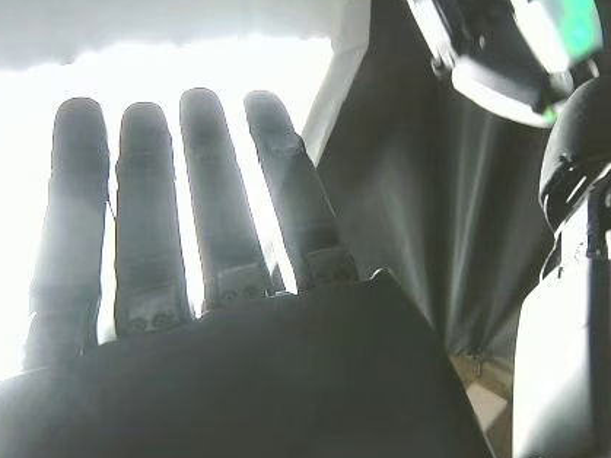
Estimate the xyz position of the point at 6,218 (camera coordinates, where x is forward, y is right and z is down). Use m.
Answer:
(0.411, -0.259, -0.009)

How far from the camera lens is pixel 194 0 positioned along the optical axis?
412 millimetres

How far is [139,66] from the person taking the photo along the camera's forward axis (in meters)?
0.408

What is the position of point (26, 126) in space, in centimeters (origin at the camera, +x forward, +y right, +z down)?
(37.7, -22.1, -8.2)

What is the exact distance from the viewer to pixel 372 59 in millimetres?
677

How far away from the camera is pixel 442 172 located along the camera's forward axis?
2.583ft

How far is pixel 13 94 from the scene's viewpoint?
358 mm

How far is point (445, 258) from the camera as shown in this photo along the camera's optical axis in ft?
2.820

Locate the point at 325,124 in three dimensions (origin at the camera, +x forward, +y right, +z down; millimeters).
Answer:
(662, 29, -147)

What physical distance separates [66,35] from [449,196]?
2.039 feet

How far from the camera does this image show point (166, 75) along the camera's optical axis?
0.431 metres

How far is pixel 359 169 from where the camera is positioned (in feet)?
2.805

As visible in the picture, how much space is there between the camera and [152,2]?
0.388 meters
